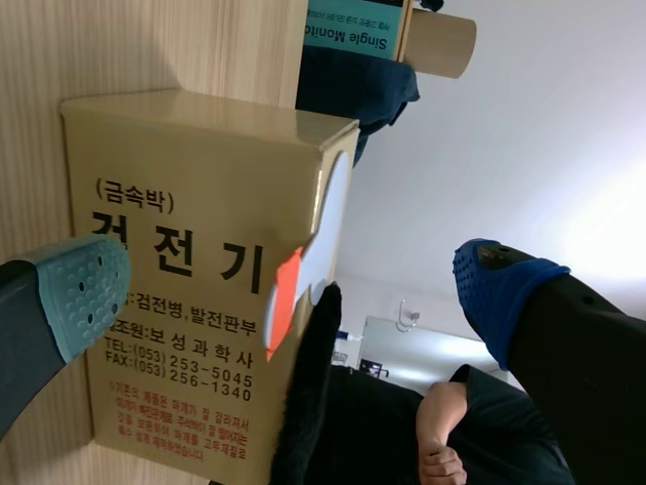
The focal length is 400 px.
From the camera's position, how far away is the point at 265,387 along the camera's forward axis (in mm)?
170

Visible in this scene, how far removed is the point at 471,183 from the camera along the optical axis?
1.438 meters

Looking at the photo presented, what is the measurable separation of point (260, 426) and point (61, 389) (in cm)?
9.7

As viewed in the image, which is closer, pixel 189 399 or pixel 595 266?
pixel 189 399

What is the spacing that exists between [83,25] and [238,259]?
0.112 metres

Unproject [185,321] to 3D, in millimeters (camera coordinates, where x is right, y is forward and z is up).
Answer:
(-58, 168, -33)

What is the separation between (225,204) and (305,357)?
0.235ft

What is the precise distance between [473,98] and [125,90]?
3.646ft

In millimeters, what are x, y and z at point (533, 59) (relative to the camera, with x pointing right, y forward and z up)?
(518, 964, 448)

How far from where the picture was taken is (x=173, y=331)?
0.172m

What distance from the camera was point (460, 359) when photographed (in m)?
2.527

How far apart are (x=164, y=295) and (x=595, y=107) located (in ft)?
4.028

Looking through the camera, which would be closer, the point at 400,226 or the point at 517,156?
the point at 517,156

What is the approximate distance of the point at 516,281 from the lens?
8.8 centimetres

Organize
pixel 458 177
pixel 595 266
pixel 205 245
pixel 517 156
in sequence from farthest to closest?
pixel 595 266
pixel 458 177
pixel 517 156
pixel 205 245

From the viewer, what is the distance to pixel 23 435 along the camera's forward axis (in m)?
0.173

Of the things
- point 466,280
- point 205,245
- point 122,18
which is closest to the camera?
point 466,280

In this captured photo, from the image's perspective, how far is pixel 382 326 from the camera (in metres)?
2.518

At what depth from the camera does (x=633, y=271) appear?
5.362 ft

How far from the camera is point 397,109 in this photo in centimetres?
58.7

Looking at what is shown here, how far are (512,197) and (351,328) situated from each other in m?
1.409

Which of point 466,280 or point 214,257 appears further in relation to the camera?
point 214,257

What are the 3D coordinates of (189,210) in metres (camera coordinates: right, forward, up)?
(-0.050, 0.150, 0.012)
